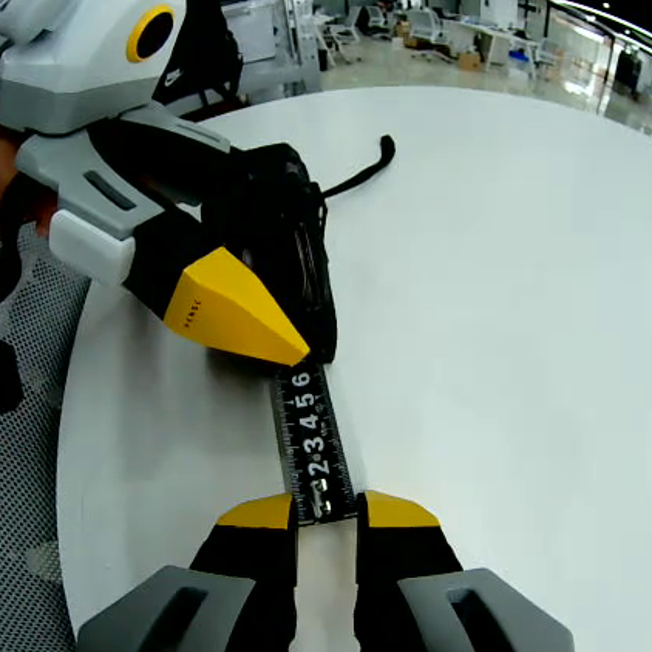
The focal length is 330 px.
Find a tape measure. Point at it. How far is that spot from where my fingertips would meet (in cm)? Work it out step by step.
Where the fingertips would meet: pixel (339, 480), depth: about 12.5 cm
Tape measure: pixel (312, 456), depth: about 11.6 cm
Forward = object depth - fingertip depth = 11.6 - 12.5 = -0.9 cm
Right of the fingertips: about -1.0 cm
Down from the fingertips: about -1.5 cm
Distance = sqrt(forward^2 + right^2 + down^2) = sqrt((-0.9)^2 + (-1.0)^2 + (-1.5)^2) = 2.0 cm
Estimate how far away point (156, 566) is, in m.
0.11
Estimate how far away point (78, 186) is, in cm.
8.1
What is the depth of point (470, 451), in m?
0.13
